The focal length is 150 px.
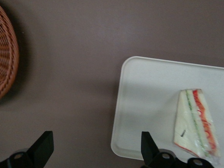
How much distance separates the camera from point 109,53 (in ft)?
1.183

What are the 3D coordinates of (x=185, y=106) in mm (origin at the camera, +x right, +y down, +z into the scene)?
(171, 53, 349)

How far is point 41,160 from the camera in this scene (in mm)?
121

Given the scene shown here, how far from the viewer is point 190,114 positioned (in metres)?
0.333

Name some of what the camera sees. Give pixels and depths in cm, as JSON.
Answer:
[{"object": "tray", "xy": [147, 102], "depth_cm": 37.2}]

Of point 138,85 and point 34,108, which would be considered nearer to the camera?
point 138,85

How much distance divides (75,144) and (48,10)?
351 mm

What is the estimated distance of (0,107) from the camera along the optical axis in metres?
0.408

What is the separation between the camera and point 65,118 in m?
0.400

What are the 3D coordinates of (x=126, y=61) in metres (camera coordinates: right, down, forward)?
(0.033, -0.052, 0.355)

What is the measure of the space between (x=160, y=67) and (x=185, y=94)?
8.6 cm

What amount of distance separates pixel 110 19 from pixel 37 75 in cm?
23.2

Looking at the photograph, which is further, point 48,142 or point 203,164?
point 48,142

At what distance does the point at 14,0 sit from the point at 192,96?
478 mm

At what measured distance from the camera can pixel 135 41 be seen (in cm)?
35.1

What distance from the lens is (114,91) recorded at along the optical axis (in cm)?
37.6

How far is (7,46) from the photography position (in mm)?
361

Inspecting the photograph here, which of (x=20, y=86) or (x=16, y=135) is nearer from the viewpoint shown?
(x=20, y=86)
